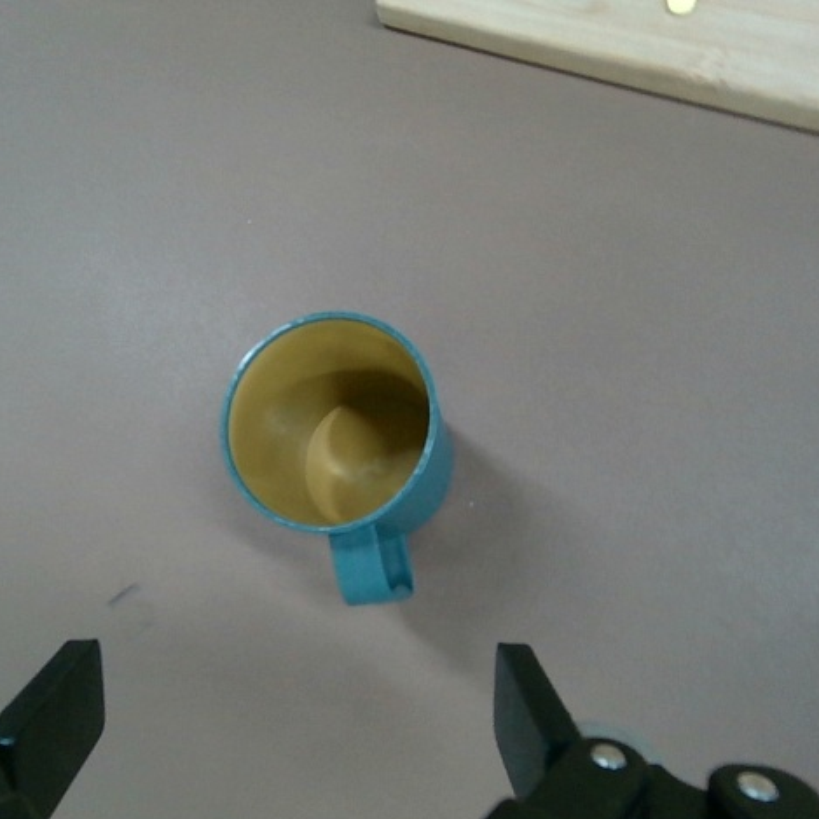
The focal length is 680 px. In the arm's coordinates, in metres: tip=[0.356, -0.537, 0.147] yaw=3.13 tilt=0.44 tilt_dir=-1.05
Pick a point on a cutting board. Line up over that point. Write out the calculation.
Cutting board: pixel (791, 61)
Spot straight below the gripper: (401, 655)
Error right in the picture: about 0.204 m
Error up in the picture: about 0.265 m
Picture right, in the arm's axes = (cos(yaw), sin(yaw)) = (cos(3.13), sin(3.13)) = (-1.000, 0.012)
Picture up, in the arm's axes = (-sin(yaw), cos(yaw)) = (-0.012, -1.000)
Move = error right * picture right + error up * picture up = 0.204 * (-1.000, 0.012) + 0.265 * (-0.012, -1.000) = (-0.207, -0.263) m
Goal = tip + move = (0.356, -0.537) + (-0.207, -0.263) = (0.149, -0.800) m
Distance to move = sqrt((-0.207)^2 + (-0.263)^2) = 0.335 m
Lined up already (within 0.02 m)? 0.335 >= 0.02, so no
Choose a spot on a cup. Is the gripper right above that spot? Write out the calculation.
Cup: pixel (337, 446)
Spot straight below the gripper: (401, 655)
Error right in the picture: about -0.027 m
Error up in the picture: about 0.101 m
Picture right, in the arm's axes = (cos(yaw), sin(yaw)) = (cos(3.13), sin(3.13)) = (-1.000, 0.012)
Picture up, in the arm's axes = (-sin(yaw), cos(yaw)) = (-0.012, -1.000)
Move = error right * picture right + error up * picture up = -0.027 * (-1.000, 0.012) + 0.101 * (-0.012, -1.000) = (0.026, -0.101) m
Goal = tip + move = (0.356, -0.537) + (0.026, -0.101) = (0.382, -0.638) m
Distance to move = sqrt(0.026^2 + (-0.101)^2) = 0.104 m
Lined up (within 0.02 m)? 0.104 >= 0.02, so no
